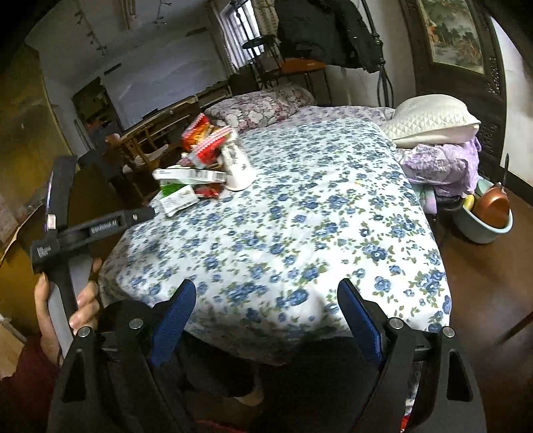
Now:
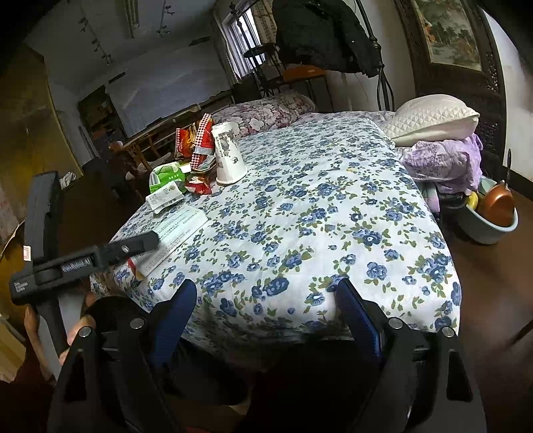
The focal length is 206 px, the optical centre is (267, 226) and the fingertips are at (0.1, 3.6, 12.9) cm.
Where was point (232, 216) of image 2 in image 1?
[247, 225]
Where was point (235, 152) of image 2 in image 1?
[243, 159]
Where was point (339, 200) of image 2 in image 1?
[349, 215]
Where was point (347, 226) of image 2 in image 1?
[357, 241]
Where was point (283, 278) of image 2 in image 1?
[303, 290]
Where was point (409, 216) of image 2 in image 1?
[411, 233]
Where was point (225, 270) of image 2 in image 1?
[248, 281]
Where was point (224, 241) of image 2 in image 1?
[243, 251]
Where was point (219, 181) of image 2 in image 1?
[229, 187]
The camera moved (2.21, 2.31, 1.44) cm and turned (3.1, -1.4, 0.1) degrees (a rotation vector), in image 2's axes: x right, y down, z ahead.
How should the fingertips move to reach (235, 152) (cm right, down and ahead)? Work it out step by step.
Match in image 1: (243, 159)
Lens distortion: too large to triangulate
Estimated depth: about 28.5 cm
Right of the camera: about -4.7 cm
Down from the camera: about -10.9 cm
From the fingertips = (right, down, depth) - fingertips = (-4.7, -10.9, 28.5) - (0.1, 3.6, 12.9) = (-4.8, -14.5, 15.6) cm
Would the fingertips close on that exact spot? no
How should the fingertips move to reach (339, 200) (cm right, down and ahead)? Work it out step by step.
Match in image 1: (349, 215)
Lens distortion: small
With the camera's turn undone = (349, 215) rotated by (-3.1, 1.4, -0.1) degrees = (355, 226)
Shift in y = 226 - 200 = 26 px
Pixels from centre = 226 - 226 = 0 px
Depth = (focal length * move down - pixels from centre * move ahead) / shift = (206 * 2.31 - 0 * 1.44) / 26 = (475.86 - 0) / 26 = 475.86 / 26 = 18.3 cm
Right of the camera: about 6.7 cm
Down from the camera: about -2.5 cm
From the fingertips = (right, down, depth) - fingertips = (6.7, -2.5, 18.3) - (0.1, 3.6, 12.9) = (6.6, -6.1, 5.4) cm
Would the fingertips close on that exact spot? no
